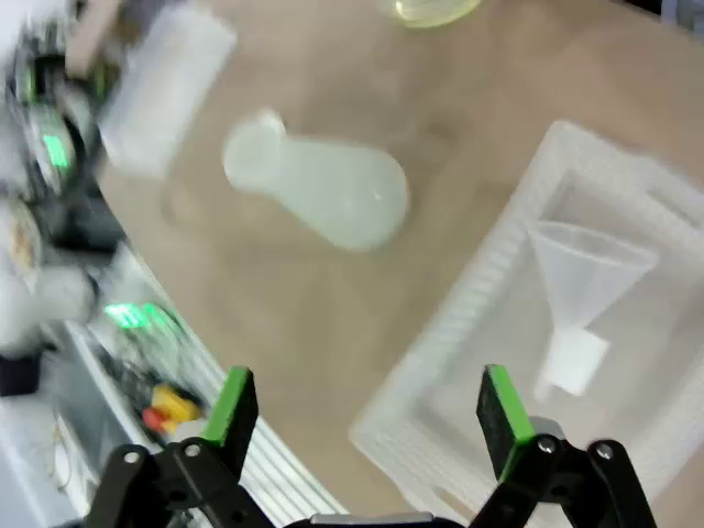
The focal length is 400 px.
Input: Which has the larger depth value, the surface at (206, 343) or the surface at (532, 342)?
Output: the surface at (206, 343)
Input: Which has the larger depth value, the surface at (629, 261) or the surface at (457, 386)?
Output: the surface at (457, 386)
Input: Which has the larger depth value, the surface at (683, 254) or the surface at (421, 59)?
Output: the surface at (421, 59)
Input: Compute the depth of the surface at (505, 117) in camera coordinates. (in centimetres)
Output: 33.3 centimeters
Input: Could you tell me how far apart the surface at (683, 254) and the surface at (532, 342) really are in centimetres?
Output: 15.5 centimeters
